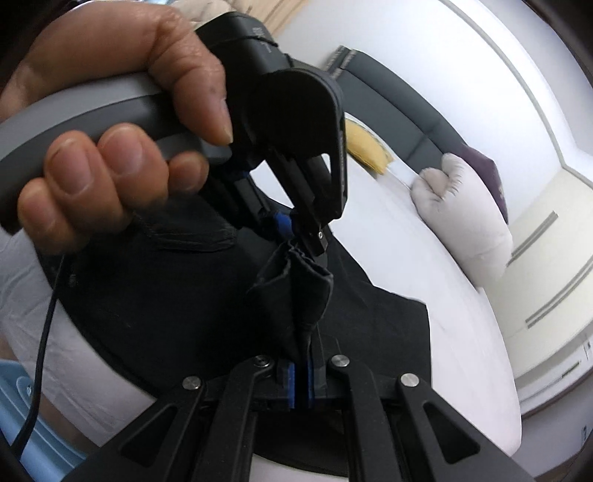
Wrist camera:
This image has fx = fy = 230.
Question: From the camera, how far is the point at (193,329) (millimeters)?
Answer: ~121 millimeters

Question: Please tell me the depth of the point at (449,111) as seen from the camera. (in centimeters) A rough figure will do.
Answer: ~162 centimeters

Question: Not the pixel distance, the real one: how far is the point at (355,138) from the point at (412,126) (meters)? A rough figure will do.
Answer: ~1.43 meters

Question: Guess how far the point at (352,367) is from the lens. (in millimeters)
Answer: ~76 millimeters

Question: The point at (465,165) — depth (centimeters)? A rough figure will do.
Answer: ~87 centimeters

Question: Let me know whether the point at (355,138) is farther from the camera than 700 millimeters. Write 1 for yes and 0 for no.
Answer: 1

